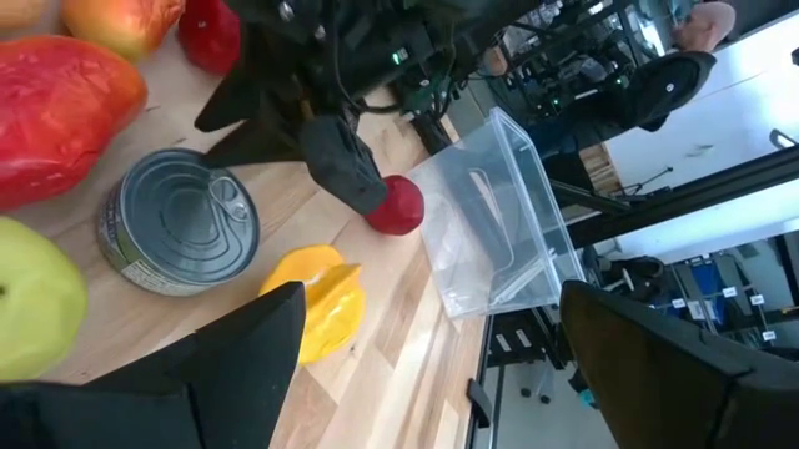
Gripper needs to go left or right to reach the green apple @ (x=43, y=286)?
left
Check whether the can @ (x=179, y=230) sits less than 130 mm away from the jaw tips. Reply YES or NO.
NO
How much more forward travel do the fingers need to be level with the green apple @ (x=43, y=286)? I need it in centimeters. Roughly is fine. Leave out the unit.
3
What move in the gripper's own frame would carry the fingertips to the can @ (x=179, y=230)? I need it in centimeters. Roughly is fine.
left by 14, down by 2 and forward by 11
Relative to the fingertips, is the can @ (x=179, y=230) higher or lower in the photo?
higher
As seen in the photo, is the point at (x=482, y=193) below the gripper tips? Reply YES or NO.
NO
